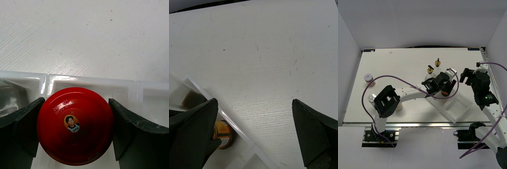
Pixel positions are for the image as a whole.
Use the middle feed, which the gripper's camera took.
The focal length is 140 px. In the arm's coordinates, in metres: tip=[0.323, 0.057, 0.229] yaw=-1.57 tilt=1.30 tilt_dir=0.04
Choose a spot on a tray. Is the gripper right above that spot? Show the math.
Tray: at (237, 132)
Going straight down, the gripper lands at: (271, 127)
Error right in the picture ≈ -0.062 m
Error up in the picture ≈ -0.018 m
Picture right, in the arm's axes = (cos(yaw), sin(yaw)) = (cos(-1.57), sin(-1.57)) = (0.001, -1.000)
Picture up, in the arm's axes = (-sin(yaw), cos(yaw)) = (1.000, 0.001)
Move = error right × picture right + error up × picture up = -0.062 × (0.001, -1.000) + (-0.018) × (1.000, 0.001) = (-0.018, 0.062) m
New position = tip + move = (0.323, 0.057) + (-0.018, 0.062) = (0.305, 0.119) m
Distance to move = √((-0.018)² + 0.062²) = 0.065 m
Lined up (within 0.02 m)? 0.065 ≥ 0.02, so no
